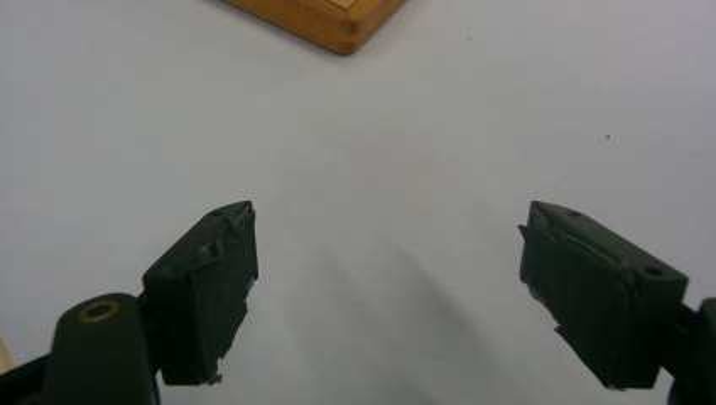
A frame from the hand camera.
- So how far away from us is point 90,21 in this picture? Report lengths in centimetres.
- The camera sees point 90,21 at a depth of 17.8 centimeters.
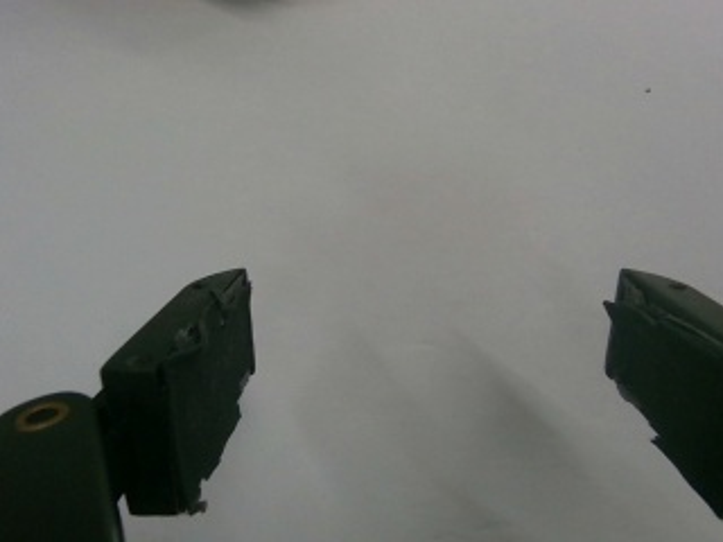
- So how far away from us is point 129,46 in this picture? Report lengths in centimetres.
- The camera sees point 129,46 at a depth of 18.9 centimeters.
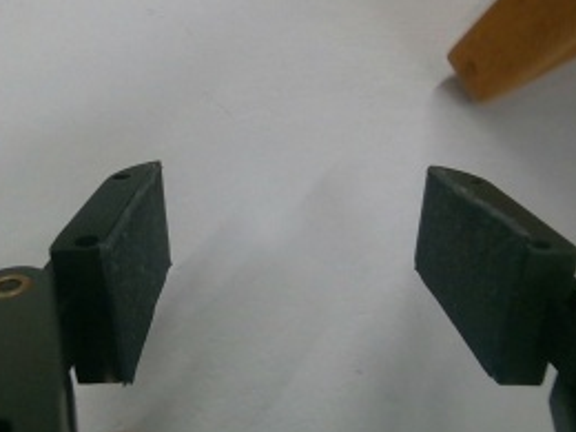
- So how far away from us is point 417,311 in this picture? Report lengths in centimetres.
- The camera sees point 417,311 at a depth of 12.9 centimeters.
